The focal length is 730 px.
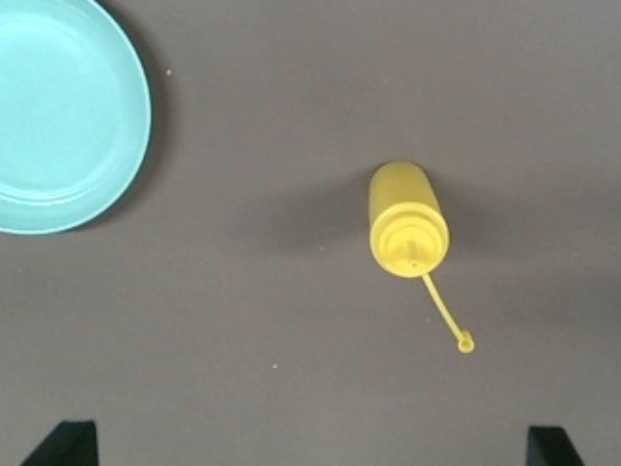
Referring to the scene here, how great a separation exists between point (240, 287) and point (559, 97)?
11.62 inches

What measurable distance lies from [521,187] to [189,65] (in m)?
0.274

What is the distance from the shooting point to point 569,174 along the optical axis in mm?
559

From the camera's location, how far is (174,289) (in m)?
0.612

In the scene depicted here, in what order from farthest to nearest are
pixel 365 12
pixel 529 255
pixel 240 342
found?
pixel 240 342, pixel 529 255, pixel 365 12

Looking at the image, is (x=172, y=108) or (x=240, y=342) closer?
(x=172, y=108)

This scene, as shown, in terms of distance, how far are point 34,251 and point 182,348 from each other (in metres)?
0.142

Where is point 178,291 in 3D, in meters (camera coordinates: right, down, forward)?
(-0.107, 0.047, 0.612)

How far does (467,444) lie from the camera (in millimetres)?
637

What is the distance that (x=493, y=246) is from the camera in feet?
1.906

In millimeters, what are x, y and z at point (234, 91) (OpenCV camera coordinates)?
(-57, -109, 558)

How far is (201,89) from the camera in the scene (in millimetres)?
560

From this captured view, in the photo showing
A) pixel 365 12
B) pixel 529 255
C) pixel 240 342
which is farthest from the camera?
pixel 240 342

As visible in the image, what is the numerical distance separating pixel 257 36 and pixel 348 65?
0.071 metres

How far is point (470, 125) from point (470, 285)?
13.2 cm

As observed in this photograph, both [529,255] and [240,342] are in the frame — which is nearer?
[529,255]

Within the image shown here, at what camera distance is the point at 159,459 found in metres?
0.662

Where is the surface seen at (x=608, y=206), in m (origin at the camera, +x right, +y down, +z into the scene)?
(0.237, -0.021, 0.565)

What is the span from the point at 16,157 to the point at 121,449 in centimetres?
26.7

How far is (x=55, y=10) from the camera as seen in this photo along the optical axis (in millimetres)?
540

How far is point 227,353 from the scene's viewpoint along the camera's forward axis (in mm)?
626

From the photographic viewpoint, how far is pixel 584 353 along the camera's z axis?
1.983ft

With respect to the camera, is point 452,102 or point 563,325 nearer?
point 452,102
